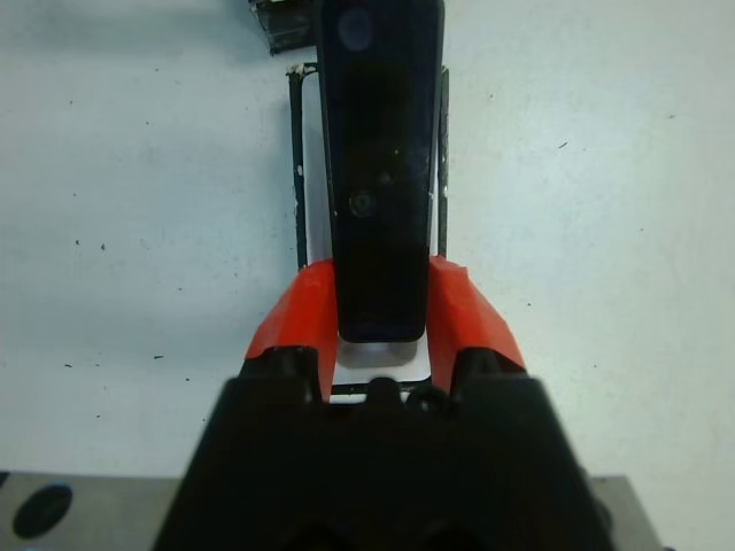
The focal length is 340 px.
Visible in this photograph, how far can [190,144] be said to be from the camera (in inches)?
4.82

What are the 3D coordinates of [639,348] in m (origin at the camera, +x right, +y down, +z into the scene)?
(0.113, 0.022, 0.148)

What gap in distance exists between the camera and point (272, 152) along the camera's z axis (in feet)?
0.41

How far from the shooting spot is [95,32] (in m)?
0.12

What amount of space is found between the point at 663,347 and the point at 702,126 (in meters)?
0.09

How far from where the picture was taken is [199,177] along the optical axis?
12.5cm

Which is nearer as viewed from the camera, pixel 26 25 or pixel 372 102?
pixel 372 102

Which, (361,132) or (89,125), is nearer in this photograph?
(361,132)

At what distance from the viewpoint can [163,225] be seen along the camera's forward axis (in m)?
0.13

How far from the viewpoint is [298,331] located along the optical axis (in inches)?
3.22

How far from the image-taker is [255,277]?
0.13 m

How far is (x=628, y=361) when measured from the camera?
0.15 meters

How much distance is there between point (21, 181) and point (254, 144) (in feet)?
0.28

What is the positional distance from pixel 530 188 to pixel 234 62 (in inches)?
4.61

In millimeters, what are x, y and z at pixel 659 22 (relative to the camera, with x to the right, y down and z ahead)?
(108, -106, 126)

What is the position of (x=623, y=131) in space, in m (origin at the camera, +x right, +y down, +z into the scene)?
(0.095, -0.065, 0.132)

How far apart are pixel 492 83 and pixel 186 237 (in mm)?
127

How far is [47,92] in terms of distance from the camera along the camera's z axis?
0.12 metres

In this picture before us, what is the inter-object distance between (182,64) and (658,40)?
0.18 meters

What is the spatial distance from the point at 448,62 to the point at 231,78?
0.254 feet

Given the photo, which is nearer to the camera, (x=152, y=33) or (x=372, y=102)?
(x=372, y=102)
